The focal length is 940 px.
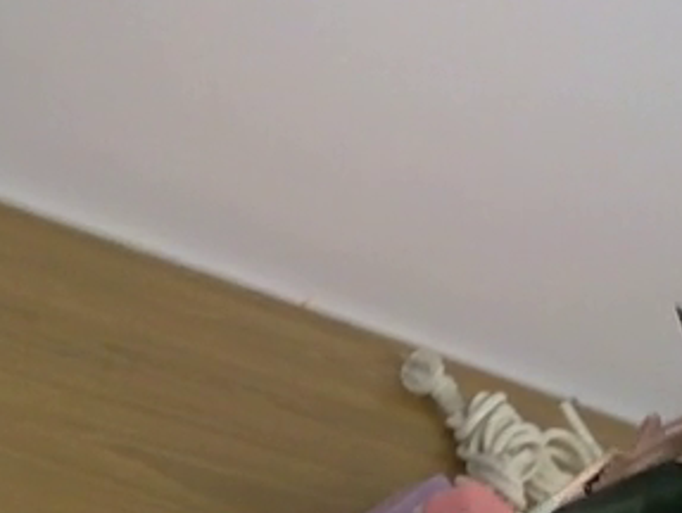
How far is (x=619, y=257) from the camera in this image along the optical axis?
2.574 feet

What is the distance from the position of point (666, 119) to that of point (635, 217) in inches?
3.14

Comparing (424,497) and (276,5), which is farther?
(276,5)

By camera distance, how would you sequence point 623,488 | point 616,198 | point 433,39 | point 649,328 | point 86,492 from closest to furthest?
point 623,488 < point 86,492 < point 433,39 < point 616,198 < point 649,328

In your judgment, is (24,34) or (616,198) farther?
(616,198)

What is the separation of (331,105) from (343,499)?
11.03 inches

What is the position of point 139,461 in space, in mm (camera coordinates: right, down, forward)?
(-112, 114, 504)

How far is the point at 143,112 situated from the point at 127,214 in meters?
0.082

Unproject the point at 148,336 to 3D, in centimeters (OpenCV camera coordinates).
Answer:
(-12.7, 5.2, 60.5)

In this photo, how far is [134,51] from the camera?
0.640 m

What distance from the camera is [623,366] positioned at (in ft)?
2.785

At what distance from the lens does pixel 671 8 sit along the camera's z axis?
68.0 centimetres

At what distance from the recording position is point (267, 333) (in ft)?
2.220

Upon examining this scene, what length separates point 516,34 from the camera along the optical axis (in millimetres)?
674

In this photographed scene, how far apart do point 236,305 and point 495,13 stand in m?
0.266

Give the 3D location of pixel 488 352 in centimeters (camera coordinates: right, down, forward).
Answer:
(12.6, 8.5, 82.0)

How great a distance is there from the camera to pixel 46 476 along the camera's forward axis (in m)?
0.460

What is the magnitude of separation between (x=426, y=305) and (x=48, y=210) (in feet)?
1.026

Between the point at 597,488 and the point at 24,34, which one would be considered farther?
the point at 24,34

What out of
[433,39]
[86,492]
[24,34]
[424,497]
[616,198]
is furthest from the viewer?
[616,198]

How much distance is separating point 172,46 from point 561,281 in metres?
0.366

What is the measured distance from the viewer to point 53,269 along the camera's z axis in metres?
0.614

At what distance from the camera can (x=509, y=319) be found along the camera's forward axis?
0.804 meters
